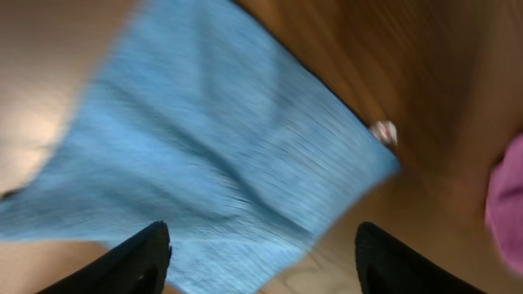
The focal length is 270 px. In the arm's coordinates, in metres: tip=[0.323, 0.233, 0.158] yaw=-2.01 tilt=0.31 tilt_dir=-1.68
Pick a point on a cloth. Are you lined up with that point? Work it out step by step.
Cloth: at (215, 145)
Where the gripper would land: (208, 126)
Error right in the picture ~ 0.007 m
Error up in the picture ~ -0.019 m
Picture right, in the arm's axes = (cos(yaw), sin(yaw)) = (cos(-2.01), sin(-2.01)) = (-0.425, -0.905)
Picture up, in the arm's axes = (-sin(yaw), cos(yaw)) = (0.905, -0.425)
Move = error right * picture right + error up * picture up = 0.007 * (-0.425, -0.905) + (-0.019) * (0.905, -0.425) = (-0.020, 0.002) m
Target = tip + move = (0.323, 0.233) + (-0.020, 0.002) = (0.303, 0.235) m
Distance to move = sqrt((-0.020)**2 + 0.002**2) = 0.02010 m
Lined up (within 0.02 m)? 0.02010 >= 0.02, so no
